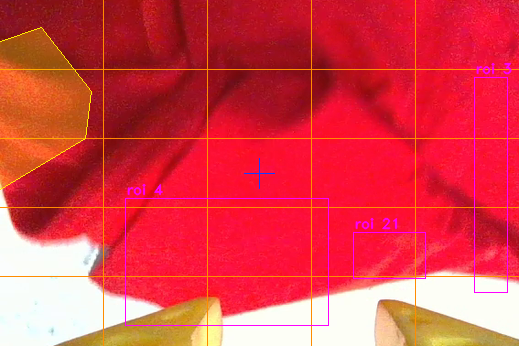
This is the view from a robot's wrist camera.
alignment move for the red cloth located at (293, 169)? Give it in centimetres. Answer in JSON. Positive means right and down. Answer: {"right_cm": -0.3, "down_cm": -0.6}
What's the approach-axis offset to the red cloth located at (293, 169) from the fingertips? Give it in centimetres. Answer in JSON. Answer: {"answer_cm": 8.0}
